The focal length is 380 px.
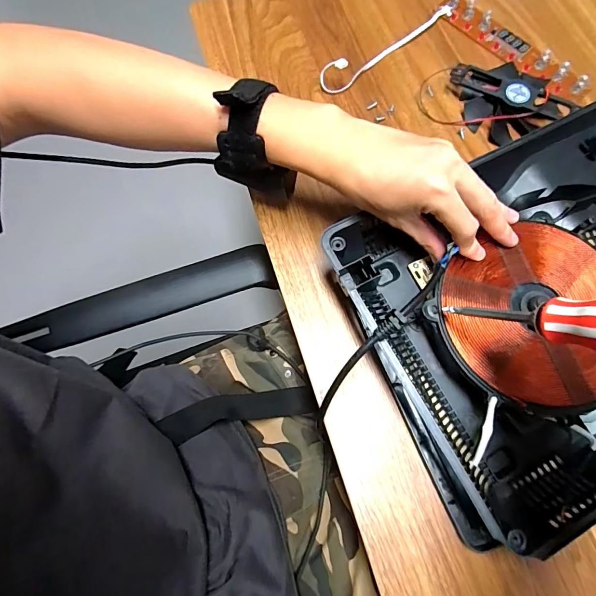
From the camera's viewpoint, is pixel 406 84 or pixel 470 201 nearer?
pixel 470 201

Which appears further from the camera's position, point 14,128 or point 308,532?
point 308,532

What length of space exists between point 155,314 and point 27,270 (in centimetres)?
38.9

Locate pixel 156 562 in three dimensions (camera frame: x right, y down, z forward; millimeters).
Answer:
(-111, 209, 318)

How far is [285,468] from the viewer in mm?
427

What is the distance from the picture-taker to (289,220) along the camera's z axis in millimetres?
385

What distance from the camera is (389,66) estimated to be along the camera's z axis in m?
0.43

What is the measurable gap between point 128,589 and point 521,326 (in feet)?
1.16

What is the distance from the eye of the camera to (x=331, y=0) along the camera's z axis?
47.2cm

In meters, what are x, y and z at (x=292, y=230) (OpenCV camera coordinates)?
(-0.004, -0.067, 0.380)

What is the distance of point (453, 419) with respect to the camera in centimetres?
30.0

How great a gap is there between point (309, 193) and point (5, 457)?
31.5 centimetres

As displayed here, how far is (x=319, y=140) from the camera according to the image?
277 mm

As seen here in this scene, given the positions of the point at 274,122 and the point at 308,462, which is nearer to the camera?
the point at 274,122

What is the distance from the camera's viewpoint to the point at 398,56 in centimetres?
43.7

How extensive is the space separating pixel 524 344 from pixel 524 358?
0.037 ft

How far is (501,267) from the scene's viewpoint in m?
0.30

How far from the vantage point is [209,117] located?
0.27 m

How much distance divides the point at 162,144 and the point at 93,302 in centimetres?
24.1

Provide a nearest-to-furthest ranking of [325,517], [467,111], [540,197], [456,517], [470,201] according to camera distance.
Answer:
[470,201] < [456,517] < [540,197] < [467,111] < [325,517]

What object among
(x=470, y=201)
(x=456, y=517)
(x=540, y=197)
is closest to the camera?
(x=470, y=201)

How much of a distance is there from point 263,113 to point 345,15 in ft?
0.98

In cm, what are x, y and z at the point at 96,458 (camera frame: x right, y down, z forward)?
(-15.9, 12.8, 32.1)
